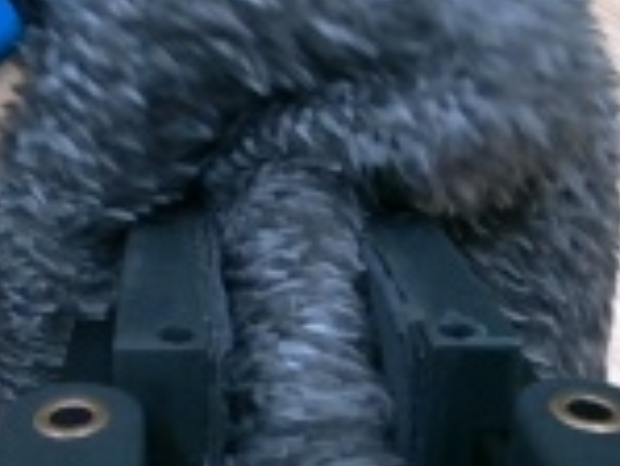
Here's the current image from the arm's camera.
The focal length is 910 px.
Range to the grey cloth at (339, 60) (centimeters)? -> 9.3 centimeters
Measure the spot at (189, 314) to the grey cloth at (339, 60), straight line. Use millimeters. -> 32 millimeters
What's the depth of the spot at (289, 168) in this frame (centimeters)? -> 9.6 centimeters
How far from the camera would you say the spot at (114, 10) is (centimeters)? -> 9.0 centimeters
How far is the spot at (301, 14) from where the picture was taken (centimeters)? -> 9.0 centimeters
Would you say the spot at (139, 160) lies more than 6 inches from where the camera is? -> nope
